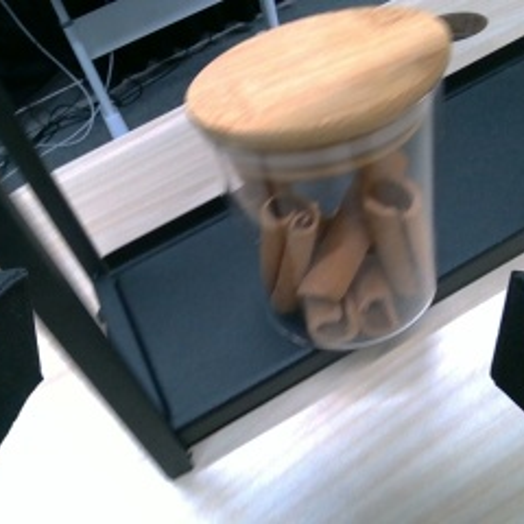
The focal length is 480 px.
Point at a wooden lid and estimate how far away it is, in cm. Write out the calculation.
Position in the image: (317, 81)
Opposite edges: (188, 113), (448, 48)
Size in pixels = √((448 - 188)² + (113 - 48)²) = 268 px
Actual size ≈ 6.5 cm
Depth = focal length × actual size / size in pixels = 480 × 6.5 / 268 = 11.6 cm
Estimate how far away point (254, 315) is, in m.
0.189
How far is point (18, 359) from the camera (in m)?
0.081
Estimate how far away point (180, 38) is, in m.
2.101
